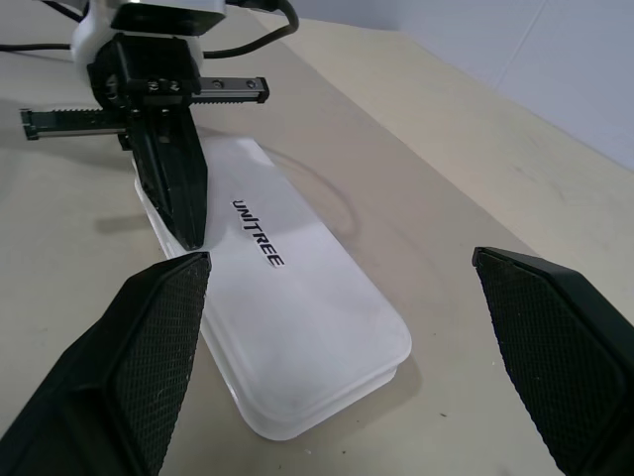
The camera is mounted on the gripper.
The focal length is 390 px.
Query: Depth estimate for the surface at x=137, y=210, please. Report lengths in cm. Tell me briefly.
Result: From where the picture was taken, the surface at x=137, y=210 is about 23 cm away.
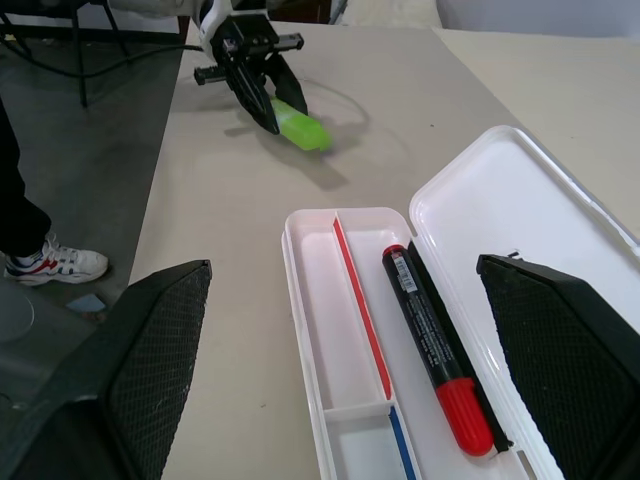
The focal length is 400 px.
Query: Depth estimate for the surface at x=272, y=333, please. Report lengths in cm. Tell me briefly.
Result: From where the picture was taken, the surface at x=272, y=333 is about 23 cm away.
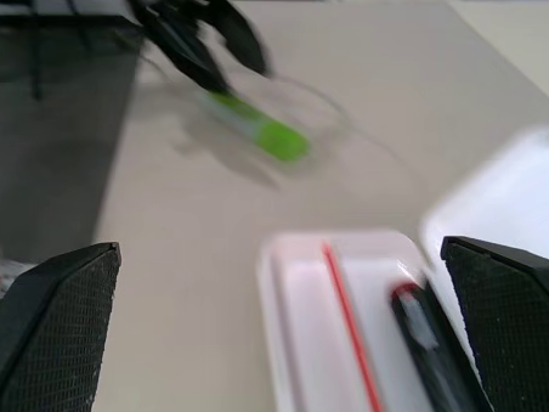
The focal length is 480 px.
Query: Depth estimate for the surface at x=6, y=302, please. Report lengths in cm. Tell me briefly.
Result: From where the picture was taken, the surface at x=6, y=302 is about 7 cm away.
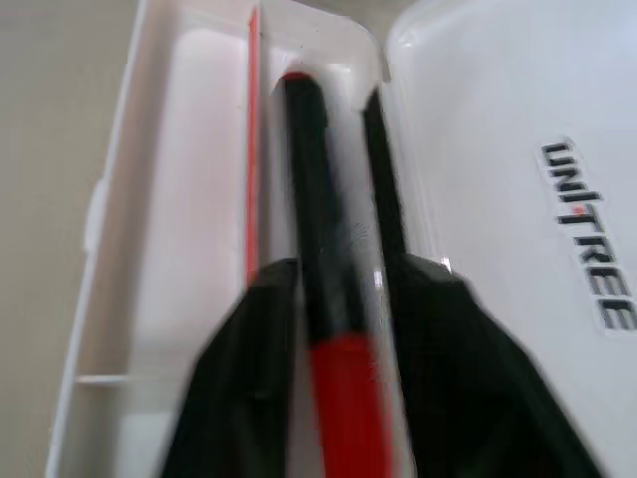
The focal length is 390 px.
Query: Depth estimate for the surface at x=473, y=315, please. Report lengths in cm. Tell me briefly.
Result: From where the picture was taken, the surface at x=473, y=315 is about 7 cm away.
